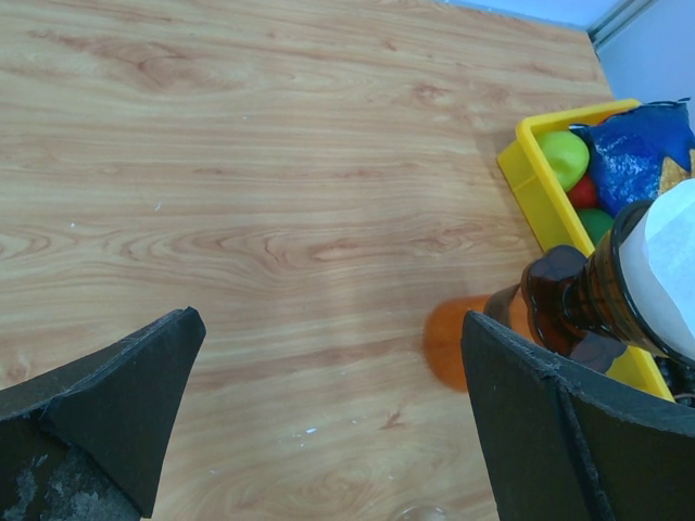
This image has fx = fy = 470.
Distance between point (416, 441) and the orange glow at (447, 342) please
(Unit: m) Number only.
0.090

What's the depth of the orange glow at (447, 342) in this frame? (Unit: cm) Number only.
42.2

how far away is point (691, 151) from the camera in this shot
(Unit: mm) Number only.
516

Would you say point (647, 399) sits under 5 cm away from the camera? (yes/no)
no

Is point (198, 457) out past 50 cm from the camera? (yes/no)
no

